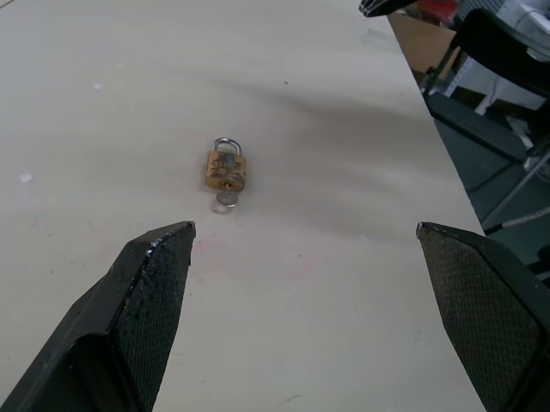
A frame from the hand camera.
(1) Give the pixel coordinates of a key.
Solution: [226, 200]
